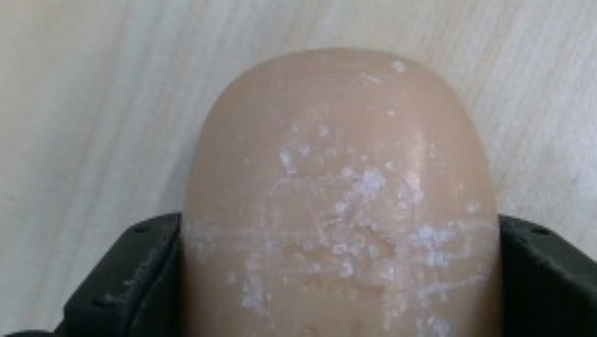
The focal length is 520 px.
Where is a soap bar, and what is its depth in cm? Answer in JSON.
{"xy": [342, 276], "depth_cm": 7.3}
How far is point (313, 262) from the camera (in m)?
0.07
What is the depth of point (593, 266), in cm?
7.6
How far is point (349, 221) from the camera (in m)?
0.07
